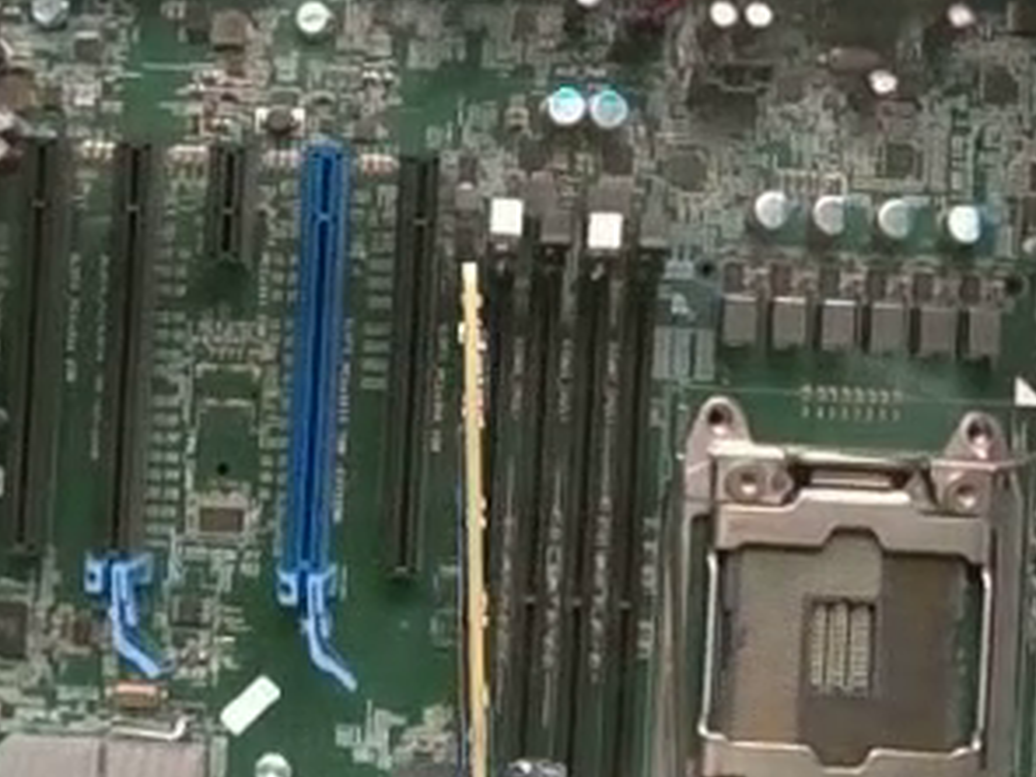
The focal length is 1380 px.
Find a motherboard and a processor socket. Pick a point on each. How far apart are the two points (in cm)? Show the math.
Motherboard: at (824, 239), depth ≈ 29.9 cm
Processor socket: at (838, 624), depth ≈ 29.5 cm
Offset across the image ≈ 8.3 cm
Depth offset = 29.9 - 29.5 = 0.4 cm
Distance = √(offset across the image² + depth offset²) = √(8.3² + 0.4²) = 8.3 cm
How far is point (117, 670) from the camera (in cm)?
30.2
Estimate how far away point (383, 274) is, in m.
0.30
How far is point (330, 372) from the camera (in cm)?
29.4
